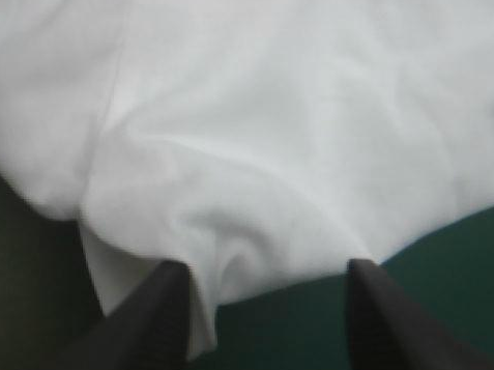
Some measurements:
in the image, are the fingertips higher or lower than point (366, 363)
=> Higher.
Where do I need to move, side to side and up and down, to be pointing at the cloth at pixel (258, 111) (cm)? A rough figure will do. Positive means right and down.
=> [0, -3]
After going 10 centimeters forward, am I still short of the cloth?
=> Nope.
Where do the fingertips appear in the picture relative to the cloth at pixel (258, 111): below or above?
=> Below.
